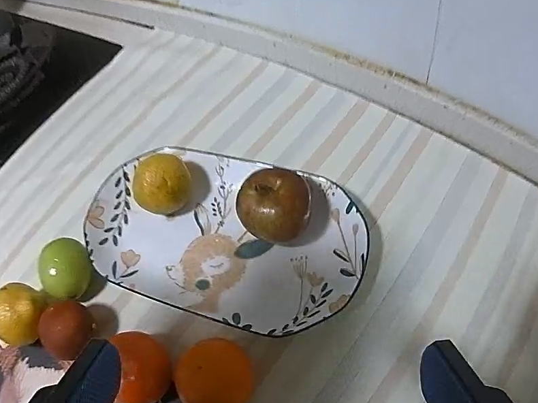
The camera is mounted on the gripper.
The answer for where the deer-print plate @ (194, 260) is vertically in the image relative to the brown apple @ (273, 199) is down.
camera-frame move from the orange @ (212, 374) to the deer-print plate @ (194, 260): 2.8 centimeters to the left, 7.7 centimeters up and 9.1 centimeters forward
